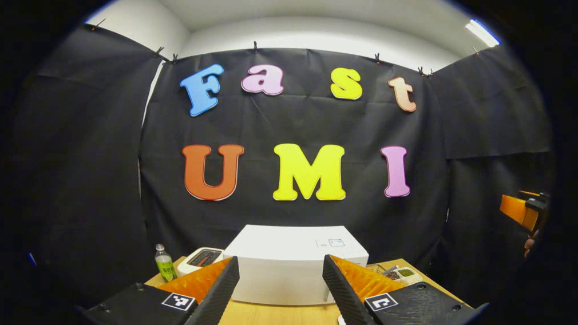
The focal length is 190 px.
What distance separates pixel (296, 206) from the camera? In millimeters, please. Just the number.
812
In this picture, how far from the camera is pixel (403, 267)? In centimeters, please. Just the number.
58.1
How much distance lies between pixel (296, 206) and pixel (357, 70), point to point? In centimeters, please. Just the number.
96.4
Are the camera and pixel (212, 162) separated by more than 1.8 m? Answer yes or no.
No
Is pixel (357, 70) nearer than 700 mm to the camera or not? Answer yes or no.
No
